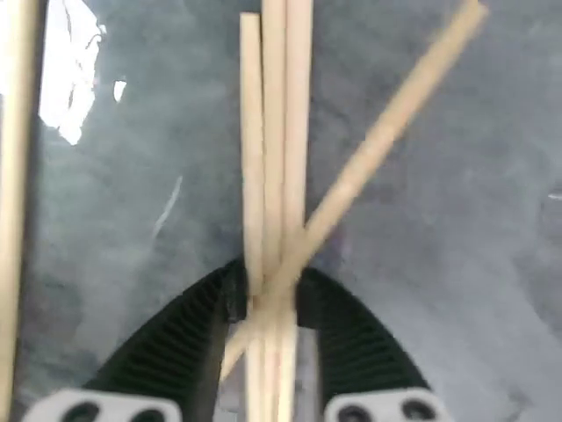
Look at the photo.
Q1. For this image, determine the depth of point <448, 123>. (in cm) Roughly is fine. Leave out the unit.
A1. 11

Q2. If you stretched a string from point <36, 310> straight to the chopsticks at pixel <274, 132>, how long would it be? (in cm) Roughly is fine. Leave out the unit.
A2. 10

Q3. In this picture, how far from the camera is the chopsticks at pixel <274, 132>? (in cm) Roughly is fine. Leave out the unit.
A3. 11

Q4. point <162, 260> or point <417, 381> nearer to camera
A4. point <417, 381>

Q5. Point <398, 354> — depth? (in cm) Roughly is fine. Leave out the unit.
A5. 9

